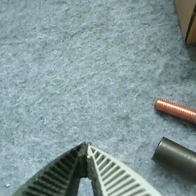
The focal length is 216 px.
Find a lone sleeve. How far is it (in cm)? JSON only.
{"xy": [182, 159], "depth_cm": 13.7}
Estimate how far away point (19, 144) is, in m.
0.181
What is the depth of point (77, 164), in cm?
11.3
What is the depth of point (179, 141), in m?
0.155
